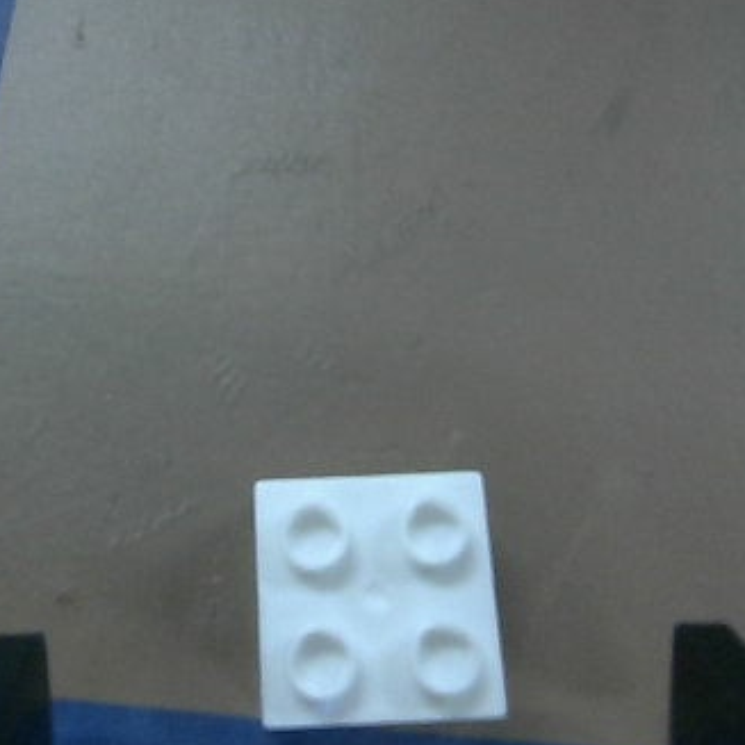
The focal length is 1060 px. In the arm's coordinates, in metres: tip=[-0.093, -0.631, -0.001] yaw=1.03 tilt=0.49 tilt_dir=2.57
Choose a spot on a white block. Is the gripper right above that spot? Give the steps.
White block: pixel (374, 563)
Where the gripper would land: (353, 659)
Offset right in the picture ≈ 0.001 m
Offset up in the picture ≈ 0.011 m
Picture right, in the arm's axes = (cos(yaw), sin(yaw)) = (cos(1.03), sin(1.03)) = (0.515, 0.857)
Picture up, in the arm's axes = (-sin(yaw), cos(yaw)) = (-0.857, 0.515)
Move = offset right × picture right + offset up × picture up = 0.001 × (0.515, 0.857) + 0.011 × (-0.857, 0.515) = (-0.009, 0.007) m
New position = tip + move = (-0.093, -0.631) + (-0.009, 0.007) = (-0.102, -0.624) m
Distance to move = √((-0.009)² + 0.007²) = 0.011 m
Lined up (within 0.02 m)? 0.011 < 0.02, so yes
